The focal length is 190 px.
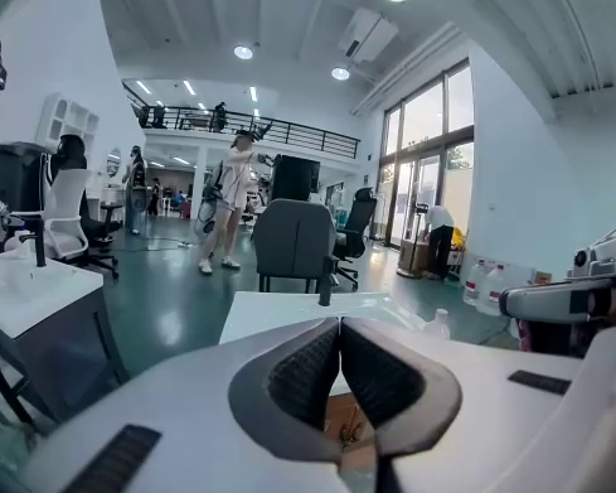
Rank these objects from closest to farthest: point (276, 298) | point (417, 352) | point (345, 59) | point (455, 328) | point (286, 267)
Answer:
point (417, 352) → point (276, 298) → point (286, 267) → point (455, 328) → point (345, 59)

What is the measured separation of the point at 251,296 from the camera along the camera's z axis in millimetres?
666

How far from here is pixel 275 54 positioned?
4.259 meters

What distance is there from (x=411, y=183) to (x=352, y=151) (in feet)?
9.709

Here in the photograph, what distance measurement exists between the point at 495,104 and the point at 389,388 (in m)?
3.760

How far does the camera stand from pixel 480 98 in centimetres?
173.6

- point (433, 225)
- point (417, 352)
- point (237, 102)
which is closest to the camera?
point (417, 352)

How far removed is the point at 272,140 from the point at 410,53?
15.476 ft

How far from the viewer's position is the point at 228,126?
555.3 cm

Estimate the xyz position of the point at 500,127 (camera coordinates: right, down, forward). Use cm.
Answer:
(273.0, -164.9, 155.7)

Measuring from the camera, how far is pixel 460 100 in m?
2.363

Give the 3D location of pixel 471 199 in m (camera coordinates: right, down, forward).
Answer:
(2.510, -0.667, 2.227)

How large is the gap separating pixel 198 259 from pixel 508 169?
436.8 cm

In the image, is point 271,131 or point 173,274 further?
point 271,131

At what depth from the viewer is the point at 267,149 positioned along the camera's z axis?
5440 mm

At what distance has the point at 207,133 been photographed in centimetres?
508.1

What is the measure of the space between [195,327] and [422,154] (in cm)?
486.6

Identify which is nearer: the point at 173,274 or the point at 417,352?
the point at 417,352

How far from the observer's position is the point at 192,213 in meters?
5.732

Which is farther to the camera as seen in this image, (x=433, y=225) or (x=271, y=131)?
(x=271, y=131)

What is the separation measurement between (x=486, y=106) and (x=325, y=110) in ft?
16.709

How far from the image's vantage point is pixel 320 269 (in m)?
1.038

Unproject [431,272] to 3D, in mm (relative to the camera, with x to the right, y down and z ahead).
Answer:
(1855, 450, 2538)
